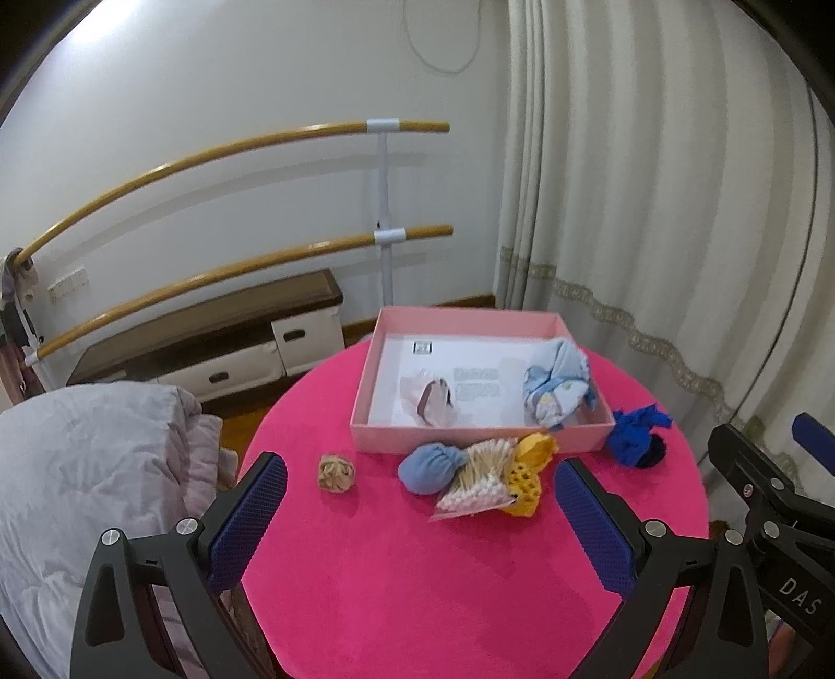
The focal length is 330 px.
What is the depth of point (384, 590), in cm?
25.5
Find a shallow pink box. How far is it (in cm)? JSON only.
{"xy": [395, 319], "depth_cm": 51.5}
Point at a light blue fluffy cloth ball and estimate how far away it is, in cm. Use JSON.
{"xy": [430, 468], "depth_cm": 31.9}
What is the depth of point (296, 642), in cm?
21.0
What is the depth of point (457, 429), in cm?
33.7
